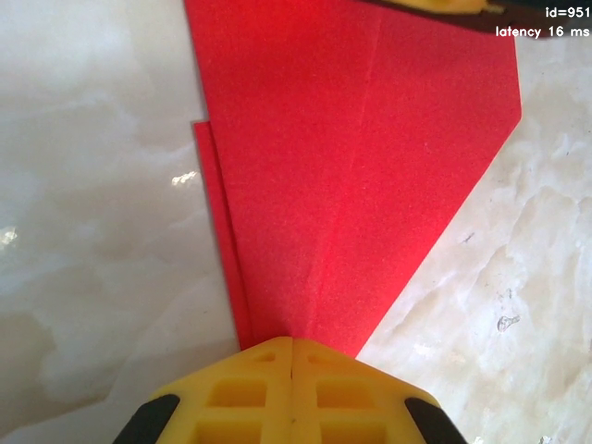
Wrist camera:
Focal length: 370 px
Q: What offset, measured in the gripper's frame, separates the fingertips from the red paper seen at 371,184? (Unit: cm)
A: 2.2 cm right, 3.7 cm up and 2.9 cm forward
